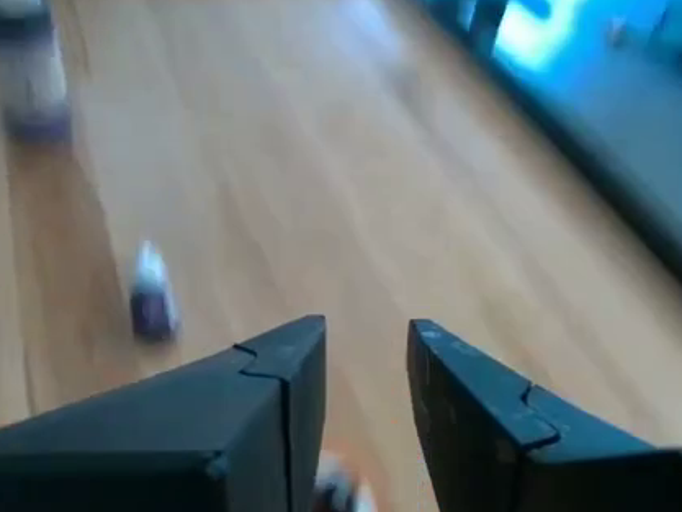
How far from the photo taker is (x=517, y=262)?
32.6 centimetres

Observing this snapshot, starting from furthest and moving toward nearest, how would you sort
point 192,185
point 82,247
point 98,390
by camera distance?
point 192,185 > point 82,247 > point 98,390

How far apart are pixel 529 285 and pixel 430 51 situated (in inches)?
9.98

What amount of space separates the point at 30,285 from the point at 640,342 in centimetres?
32.5

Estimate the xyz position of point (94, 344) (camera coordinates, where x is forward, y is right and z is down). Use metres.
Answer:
(0.233, -0.110, 0.039)

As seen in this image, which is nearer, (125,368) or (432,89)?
(125,368)

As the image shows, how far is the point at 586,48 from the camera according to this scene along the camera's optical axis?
8.875 ft

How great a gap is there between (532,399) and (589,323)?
0.867 feet

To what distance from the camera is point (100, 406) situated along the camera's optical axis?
5.4 centimetres

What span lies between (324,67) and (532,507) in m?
0.400

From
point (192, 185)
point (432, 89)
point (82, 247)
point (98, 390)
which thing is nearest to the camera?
point (98, 390)

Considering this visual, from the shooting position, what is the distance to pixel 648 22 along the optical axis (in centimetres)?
303.2

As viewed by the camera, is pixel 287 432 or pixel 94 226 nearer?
pixel 287 432

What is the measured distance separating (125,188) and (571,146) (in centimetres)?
31.4

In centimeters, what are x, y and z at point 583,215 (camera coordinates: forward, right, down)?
(37.0, 16.7, -2.8)

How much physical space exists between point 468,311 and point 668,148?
7.789 ft

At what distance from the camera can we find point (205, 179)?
1.023ft

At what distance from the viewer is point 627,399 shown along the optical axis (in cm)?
27.9

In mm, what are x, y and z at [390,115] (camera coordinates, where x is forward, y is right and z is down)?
(395, 36, -105)

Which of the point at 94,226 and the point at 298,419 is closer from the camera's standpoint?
the point at 298,419

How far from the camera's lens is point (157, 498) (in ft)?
0.117

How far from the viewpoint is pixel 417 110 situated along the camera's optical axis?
0.406m

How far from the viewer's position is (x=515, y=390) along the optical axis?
75mm
